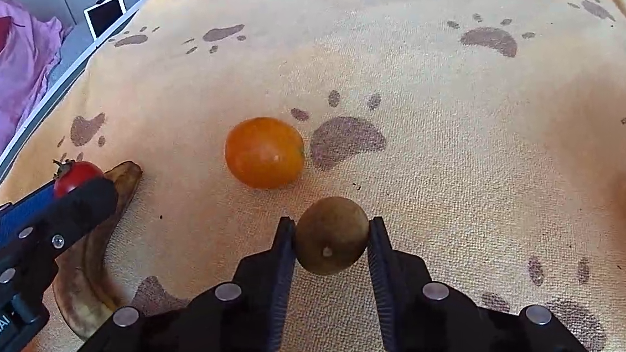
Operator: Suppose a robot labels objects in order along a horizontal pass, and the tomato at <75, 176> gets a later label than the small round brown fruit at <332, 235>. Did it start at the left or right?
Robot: right
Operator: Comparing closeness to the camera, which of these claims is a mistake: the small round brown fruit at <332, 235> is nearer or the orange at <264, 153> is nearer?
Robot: the orange is nearer
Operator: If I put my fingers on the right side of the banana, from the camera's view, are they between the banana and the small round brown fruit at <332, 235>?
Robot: yes
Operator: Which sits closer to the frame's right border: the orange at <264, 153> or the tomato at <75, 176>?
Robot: the orange
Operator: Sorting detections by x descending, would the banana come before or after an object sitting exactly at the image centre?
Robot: after
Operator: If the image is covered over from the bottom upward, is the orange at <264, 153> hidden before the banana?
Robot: no
